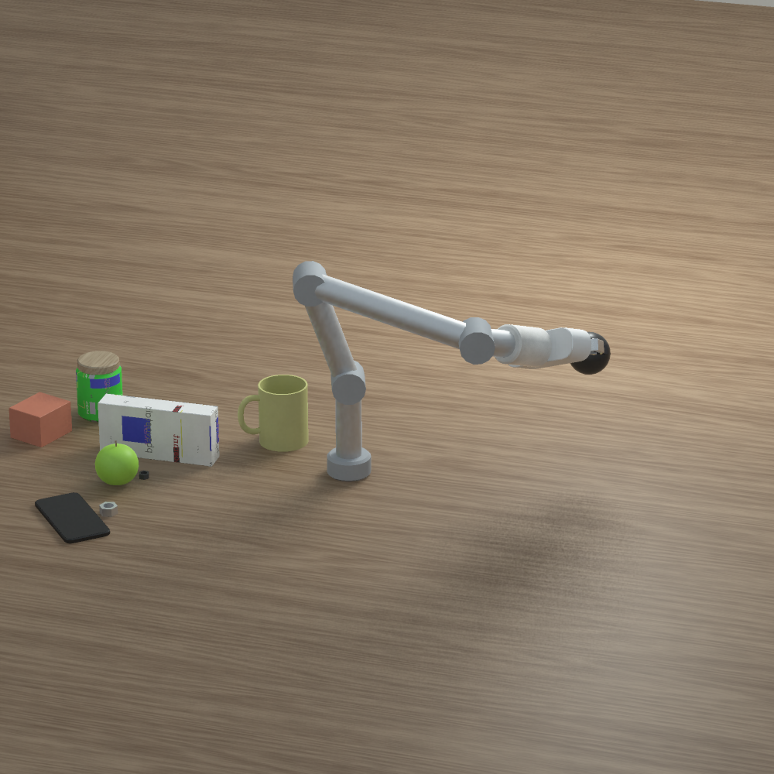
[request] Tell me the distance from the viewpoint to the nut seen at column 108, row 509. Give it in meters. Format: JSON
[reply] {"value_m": 4.75}
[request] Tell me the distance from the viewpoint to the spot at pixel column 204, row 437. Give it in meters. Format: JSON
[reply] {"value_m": 4.90}
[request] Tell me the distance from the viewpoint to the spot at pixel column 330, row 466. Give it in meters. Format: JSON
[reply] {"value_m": 4.87}
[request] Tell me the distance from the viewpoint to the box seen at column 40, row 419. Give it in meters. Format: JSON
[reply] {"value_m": 4.96}
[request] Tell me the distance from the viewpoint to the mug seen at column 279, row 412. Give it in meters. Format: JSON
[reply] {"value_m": 4.94}
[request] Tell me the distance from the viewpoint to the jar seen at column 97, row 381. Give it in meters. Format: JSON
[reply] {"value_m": 5.04}
